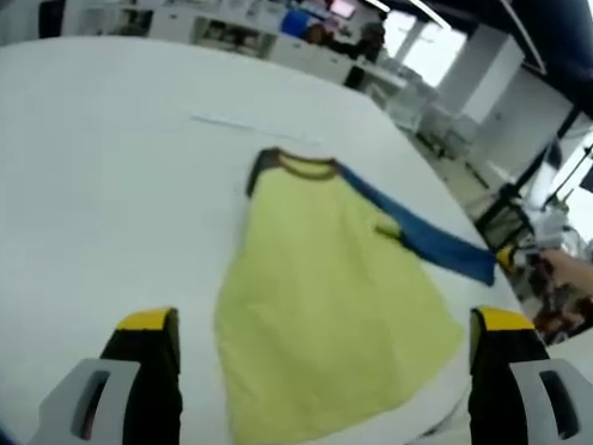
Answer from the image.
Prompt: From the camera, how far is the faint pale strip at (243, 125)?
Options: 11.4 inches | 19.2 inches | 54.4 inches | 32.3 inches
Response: 19.2 inches

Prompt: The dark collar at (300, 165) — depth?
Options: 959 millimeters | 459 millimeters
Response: 459 millimeters

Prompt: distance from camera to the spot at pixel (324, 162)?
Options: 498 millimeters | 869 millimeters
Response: 498 millimeters

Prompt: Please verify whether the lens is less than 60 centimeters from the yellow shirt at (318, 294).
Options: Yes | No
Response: Yes

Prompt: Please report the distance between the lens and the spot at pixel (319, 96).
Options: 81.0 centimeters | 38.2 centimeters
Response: 81.0 centimeters

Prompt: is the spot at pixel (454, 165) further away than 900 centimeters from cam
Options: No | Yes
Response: No

